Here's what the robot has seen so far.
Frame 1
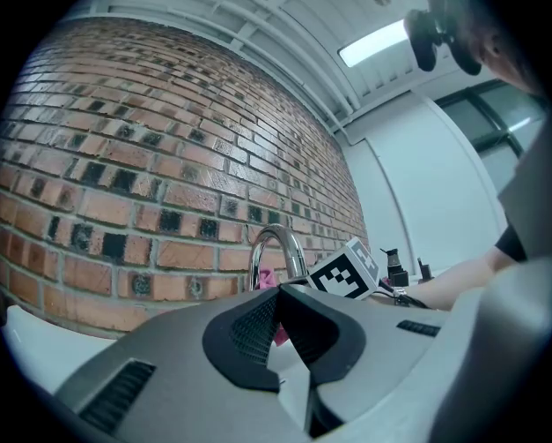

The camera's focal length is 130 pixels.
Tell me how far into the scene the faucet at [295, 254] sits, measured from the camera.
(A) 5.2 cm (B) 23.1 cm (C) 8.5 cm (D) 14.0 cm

(D)

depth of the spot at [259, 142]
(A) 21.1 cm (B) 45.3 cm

(B)

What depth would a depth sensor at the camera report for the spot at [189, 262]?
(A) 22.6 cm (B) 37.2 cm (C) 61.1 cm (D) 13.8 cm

(A)

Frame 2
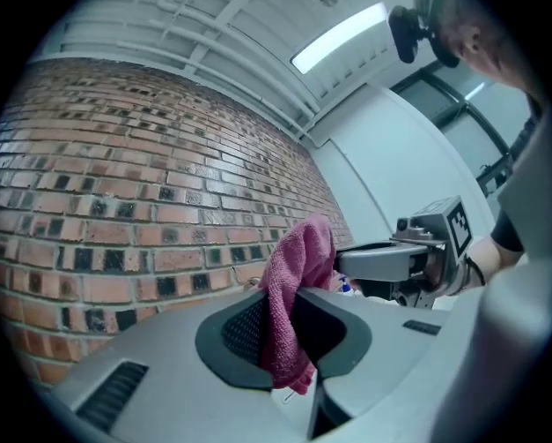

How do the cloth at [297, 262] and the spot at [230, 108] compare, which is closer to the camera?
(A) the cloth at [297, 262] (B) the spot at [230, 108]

(A)

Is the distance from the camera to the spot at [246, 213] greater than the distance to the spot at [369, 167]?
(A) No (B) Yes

(A)

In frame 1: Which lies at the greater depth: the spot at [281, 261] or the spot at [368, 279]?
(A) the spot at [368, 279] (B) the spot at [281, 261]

(B)

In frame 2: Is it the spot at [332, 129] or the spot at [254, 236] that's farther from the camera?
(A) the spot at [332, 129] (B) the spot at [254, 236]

(A)

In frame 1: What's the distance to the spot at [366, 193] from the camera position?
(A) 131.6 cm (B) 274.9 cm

(A)

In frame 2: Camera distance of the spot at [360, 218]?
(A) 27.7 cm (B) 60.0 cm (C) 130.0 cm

(C)

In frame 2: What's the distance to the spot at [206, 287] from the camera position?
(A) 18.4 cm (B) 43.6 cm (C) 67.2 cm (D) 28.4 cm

(D)

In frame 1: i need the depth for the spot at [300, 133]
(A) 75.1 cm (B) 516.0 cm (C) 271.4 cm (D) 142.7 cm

(A)

